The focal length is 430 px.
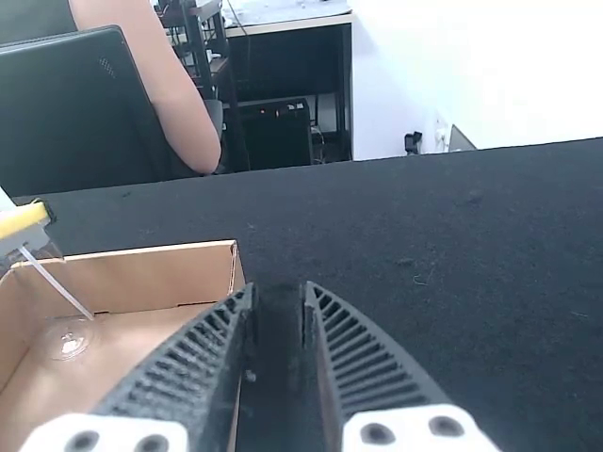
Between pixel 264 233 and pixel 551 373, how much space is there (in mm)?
209

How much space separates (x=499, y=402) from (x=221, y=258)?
16.7 cm

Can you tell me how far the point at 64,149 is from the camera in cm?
54.2

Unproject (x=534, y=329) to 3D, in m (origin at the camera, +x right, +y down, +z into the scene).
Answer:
(0.132, 0.059, 0.236)

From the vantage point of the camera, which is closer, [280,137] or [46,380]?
[46,380]

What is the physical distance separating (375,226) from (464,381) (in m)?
0.134

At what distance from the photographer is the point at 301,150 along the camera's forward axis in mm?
1355

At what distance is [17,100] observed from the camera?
0.506 metres

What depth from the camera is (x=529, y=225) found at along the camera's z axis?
0.299 meters

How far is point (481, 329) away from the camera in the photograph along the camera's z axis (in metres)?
0.241

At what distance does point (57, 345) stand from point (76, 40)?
0.351 meters

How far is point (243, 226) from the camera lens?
1.153ft

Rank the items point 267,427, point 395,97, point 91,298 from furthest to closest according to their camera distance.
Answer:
point 395,97 > point 91,298 > point 267,427

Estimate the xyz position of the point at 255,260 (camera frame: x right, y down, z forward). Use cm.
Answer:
(-2.9, 2.8, 31.7)

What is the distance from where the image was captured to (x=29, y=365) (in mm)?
271

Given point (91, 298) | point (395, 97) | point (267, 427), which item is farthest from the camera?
point (395, 97)

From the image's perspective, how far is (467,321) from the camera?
0.810ft

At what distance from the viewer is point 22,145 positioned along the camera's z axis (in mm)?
540

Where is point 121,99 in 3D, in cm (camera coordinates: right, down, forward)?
(-20.5, -14.6, 50.8)

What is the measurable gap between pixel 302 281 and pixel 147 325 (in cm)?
10.7

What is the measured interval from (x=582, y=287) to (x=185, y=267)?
0.238 m

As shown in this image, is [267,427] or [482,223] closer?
[267,427]

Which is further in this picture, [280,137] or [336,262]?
[280,137]
